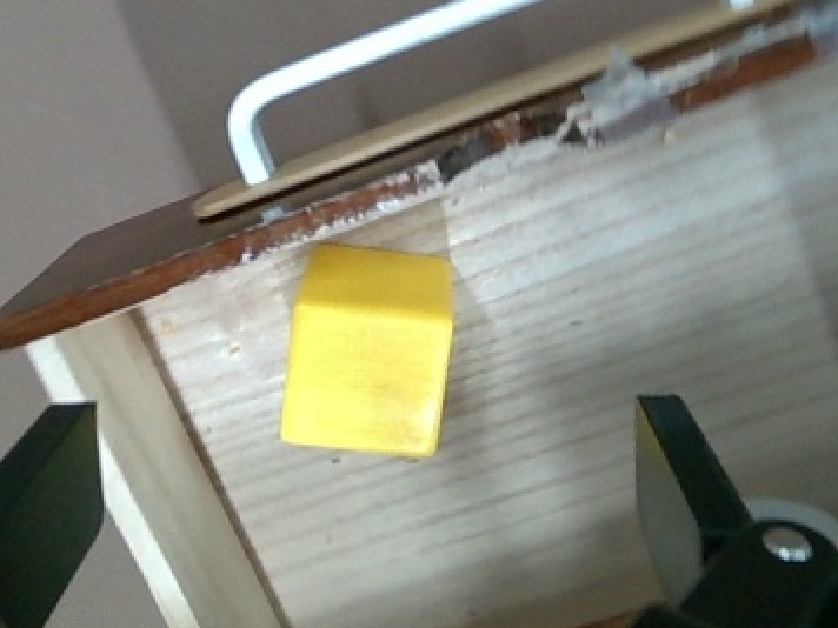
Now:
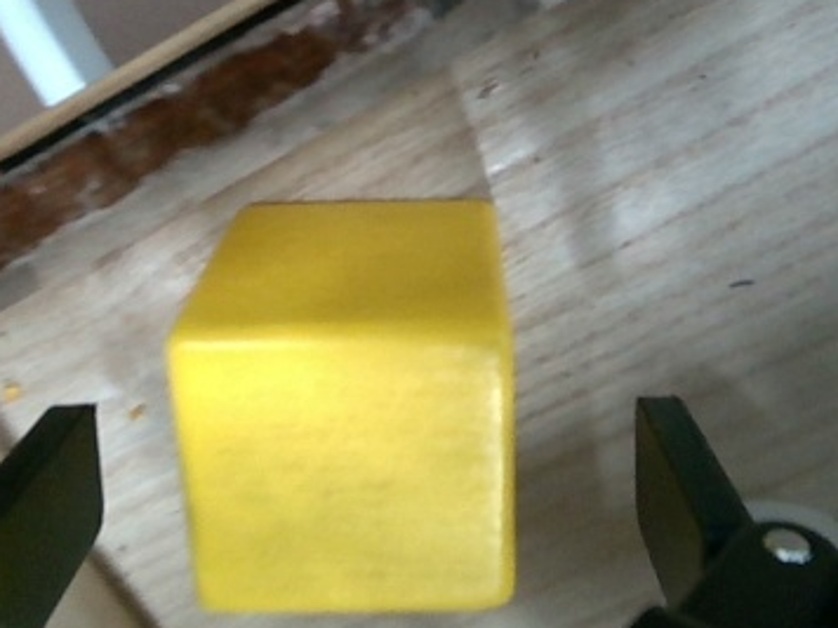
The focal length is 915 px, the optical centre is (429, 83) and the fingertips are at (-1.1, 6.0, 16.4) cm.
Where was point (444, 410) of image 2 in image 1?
[416, 353]
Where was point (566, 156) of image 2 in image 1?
[491, 241]
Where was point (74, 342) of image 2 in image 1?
[207, 305]
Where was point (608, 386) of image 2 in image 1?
[498, 370]
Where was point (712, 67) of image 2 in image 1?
[573, 205]
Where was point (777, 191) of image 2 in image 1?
[600, 275]
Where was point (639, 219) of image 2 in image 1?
[525, 280]
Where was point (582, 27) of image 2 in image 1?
[509, 178]
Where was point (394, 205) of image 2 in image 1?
[398, 254]
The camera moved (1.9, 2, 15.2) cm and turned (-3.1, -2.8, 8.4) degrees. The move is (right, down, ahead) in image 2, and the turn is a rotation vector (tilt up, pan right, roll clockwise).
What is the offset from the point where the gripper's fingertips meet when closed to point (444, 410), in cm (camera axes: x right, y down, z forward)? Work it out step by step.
Same point in image 1: (416, 353)
Lens distortion: small
With the camera's turn undone = (416, 353) rotated by (3.1, 2.8, -8.4) degrees = (496, 296)
Disparity in y = 296 - 410 = -114 px
Pixels from centre = 296 - 83 = 213 px
Depth = (focal length · move down - pixels from centre · move ahead) / disparity = (915 · 2 - 213 · 15.2) / (-114) = (1830 - 3237.6) / (-114) = -1407.6 / (-114) = 12.3 cm
Right of the camera = (x - centre x) · depth / focal length = (444 - 429) · 12.3 / 915 = 0.2 cm
Down from the camera = (y - centre y) · depth / focal length = (410 - 83) · 12.3 / 915 = 4.4 cm
From the fingertips = (right, down, depth) - fingertips = (0.2, 4.4, 12.3) - (-1.1, 6.0, 16.4) = (1.3, -1.6, -4.1) cm
Between the fingers? no
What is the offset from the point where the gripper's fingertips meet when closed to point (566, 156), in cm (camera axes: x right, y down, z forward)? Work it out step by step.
Same point in image 1: (491, 241)
Lens distortion: small, but the point shifts too little to triangulate reliably
Depth by eye ≈ 17.1 cm
Right of the camera = (x - centre x) · depth / focal length = (566 - 429) · 17.1 / 915 = 2.6 cm
Down from the camera = (y - centre y) · depth / focal length = (156 - 83) · 17.1 / 915 = 1.4 cm
From the fingertips = (right, down, depth) - fingertips = (2.6, 1.4, 17.1) - (-1.1, 6.0, 16.4) = (3.7, -4.6, 0.7) cm
Between the fingers? no
